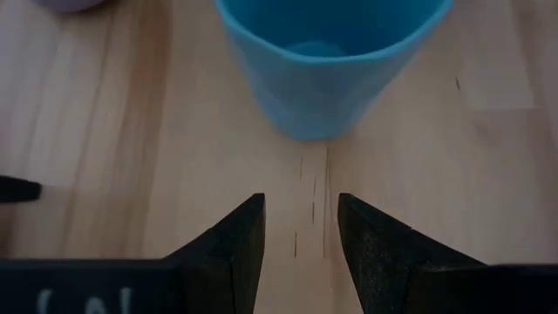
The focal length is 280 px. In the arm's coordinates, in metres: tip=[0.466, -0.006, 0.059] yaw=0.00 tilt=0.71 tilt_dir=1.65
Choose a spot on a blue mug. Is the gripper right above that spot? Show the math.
Blue mug: at (324, 49)
Where the gripper would land: (305, 229)
Error right in the picture ≈ 0.015 m
Error up in the picture ≈ 0.115 m
Picture right, in the arm's axes = (cos(yaw), sin(yaw)) = (cos(0.00), sin(0.00)) = (1.000, 0.000)
Picture up, in the arm's axes = (-sin(yaw), cos(yaw)) = (0.000, 1.000)
Move = error right × picture right + error up × picture up = 0.015 × (1.000, 0.000) + 0.115 × (0.000, 1.000) = (0.015, 0.115) m
Goal = tip + move = (0.466, -0.006) + (0.015, 0.115) = (0.481, 0.109) m
Distance to move = √(0.015² + 0.115²) = 0.116 m
Lined up (within 0.02 m)? 0.116 ≥ 0.02, so no
